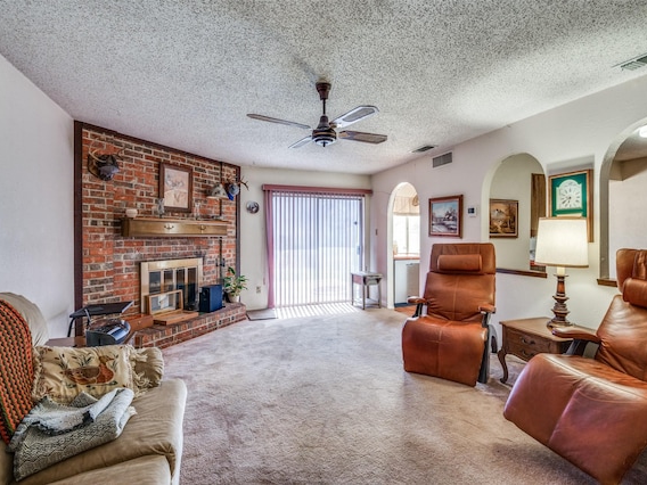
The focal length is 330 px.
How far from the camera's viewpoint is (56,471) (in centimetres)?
118

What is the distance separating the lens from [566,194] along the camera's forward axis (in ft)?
9.66

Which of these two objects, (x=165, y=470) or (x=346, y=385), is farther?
(x=346, y=385)

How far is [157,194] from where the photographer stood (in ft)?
13.9

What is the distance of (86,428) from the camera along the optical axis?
129 cm

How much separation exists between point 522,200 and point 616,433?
3340 mm

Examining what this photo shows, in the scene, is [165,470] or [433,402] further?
[433,402]

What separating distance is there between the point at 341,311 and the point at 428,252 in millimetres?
1813

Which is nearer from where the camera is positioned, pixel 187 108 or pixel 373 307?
pixel 187 108

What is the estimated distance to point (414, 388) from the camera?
2.73 metres

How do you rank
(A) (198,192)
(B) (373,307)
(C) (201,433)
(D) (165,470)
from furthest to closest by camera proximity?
(B) (373,307), (A) (198,192), (C) (201,433), (D) (165,470)

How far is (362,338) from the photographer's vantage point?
13.5 feet

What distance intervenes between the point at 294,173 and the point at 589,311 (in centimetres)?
446

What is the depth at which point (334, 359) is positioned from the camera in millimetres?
3425

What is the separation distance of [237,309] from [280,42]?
3.74m

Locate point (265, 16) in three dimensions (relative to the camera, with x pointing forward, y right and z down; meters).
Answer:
(1.76, -0.31, -1.21)

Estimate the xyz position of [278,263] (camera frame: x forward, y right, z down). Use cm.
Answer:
(573, -78, 37)

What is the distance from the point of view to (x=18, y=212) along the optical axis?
2335mm

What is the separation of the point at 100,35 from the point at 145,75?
0.49 metres

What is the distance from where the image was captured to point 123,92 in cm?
271

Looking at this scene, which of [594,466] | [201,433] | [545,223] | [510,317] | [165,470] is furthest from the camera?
[510,317]

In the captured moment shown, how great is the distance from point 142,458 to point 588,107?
12.4 feet

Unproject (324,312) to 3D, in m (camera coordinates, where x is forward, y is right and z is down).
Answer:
(5.47, 0.01, 1.16)
